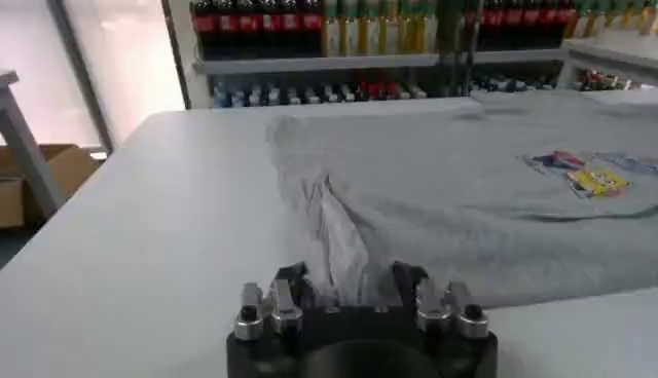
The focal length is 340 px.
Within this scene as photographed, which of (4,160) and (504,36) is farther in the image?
(4,160)

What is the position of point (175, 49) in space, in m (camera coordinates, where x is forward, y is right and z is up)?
(1.052, -0.483, 0.449)

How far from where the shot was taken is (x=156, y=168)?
372mm

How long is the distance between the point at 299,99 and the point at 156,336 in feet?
3.89

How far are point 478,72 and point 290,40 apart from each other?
85.5 cm

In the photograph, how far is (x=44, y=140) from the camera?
178.7 centimetres

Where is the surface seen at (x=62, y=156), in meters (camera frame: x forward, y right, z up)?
(1.586, -1.263, 0.175)

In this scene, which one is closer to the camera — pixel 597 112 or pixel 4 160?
pixel 597 112

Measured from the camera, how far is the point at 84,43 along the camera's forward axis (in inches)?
61.87

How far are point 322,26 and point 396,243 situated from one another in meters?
1.12

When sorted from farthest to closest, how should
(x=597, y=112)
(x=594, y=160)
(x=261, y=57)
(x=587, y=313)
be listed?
(x=261, y=57), (x=597, y=112), (x=594, y=160), (x=587, y=313)

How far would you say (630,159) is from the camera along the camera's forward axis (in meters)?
0.37

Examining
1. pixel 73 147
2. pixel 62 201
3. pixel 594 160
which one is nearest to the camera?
pixel 594 160

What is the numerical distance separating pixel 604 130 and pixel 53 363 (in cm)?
60.3

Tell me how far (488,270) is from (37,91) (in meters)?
2.19

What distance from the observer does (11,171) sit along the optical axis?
5.553 ft

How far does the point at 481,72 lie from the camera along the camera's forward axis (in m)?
1.50

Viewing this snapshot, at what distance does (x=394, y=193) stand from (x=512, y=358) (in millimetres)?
165

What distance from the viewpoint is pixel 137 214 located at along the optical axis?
11.80 inches

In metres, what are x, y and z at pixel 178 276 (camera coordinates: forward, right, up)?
(0.235, -0.106, -0.058)

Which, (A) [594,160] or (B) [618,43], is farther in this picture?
(B) [618,43]

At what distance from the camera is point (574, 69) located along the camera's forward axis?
1.17m

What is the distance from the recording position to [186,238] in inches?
10.63
